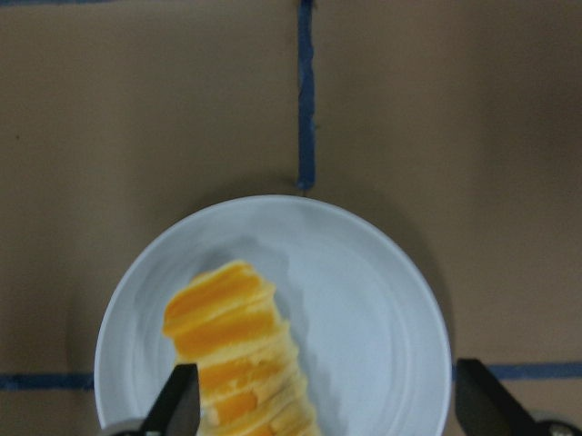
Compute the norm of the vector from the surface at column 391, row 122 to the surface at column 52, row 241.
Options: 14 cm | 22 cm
22 cm

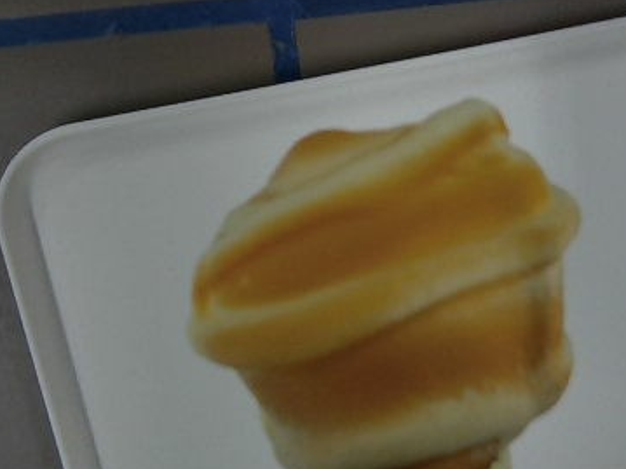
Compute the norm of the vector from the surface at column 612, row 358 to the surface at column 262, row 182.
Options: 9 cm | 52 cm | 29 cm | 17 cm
17 cm

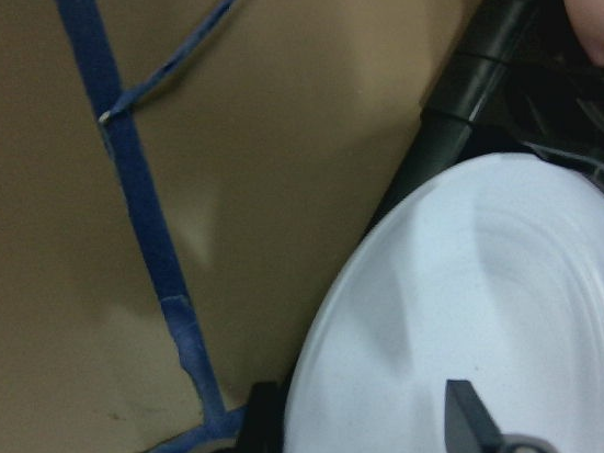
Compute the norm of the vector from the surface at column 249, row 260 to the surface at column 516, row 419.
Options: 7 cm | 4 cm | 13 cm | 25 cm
13 cm

